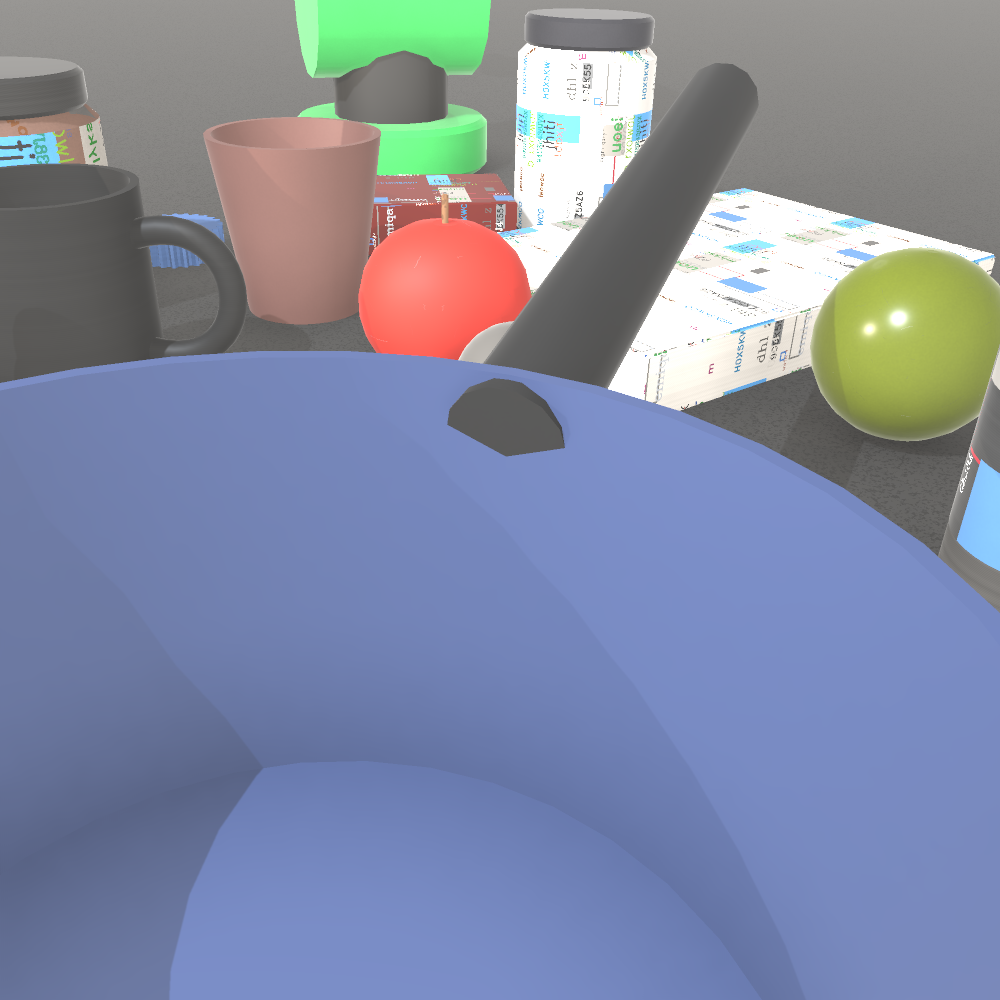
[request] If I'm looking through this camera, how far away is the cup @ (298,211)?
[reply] The cup @ (298,211) sits about 41.5 cm away.
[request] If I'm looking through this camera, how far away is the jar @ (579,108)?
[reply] The jar @ (579,108) sits about 52.0 cm away.
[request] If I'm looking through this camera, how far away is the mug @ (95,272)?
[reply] The mug @ (95,272) sits about 33.2 cm away.
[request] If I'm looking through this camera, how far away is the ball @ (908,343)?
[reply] The ball @ (908,343) sits about 31.9 cm away.
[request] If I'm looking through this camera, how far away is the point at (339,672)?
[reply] The point at (339,672) sits about 20.1 cm away.
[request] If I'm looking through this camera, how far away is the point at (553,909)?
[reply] The point at (553,909) sits about 18.2 cm away.
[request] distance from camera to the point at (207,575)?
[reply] 18.5 cm.
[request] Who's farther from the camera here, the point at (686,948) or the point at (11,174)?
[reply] I think the point at (11,174).
